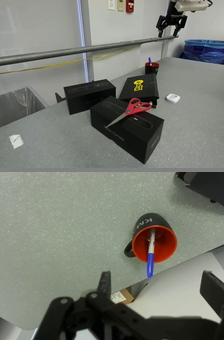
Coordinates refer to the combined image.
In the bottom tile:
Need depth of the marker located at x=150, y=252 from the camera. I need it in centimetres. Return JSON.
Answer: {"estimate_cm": 35.1}
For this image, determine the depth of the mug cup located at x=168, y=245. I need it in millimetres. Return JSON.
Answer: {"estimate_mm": 362}
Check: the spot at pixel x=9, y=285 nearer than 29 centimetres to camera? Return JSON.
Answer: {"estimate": false}
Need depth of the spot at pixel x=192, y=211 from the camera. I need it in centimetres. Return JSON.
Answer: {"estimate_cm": 37.4}
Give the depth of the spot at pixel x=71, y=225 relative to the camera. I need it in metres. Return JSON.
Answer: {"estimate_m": 0.425}
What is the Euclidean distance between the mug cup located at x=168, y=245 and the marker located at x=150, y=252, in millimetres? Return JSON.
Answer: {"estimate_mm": 45}
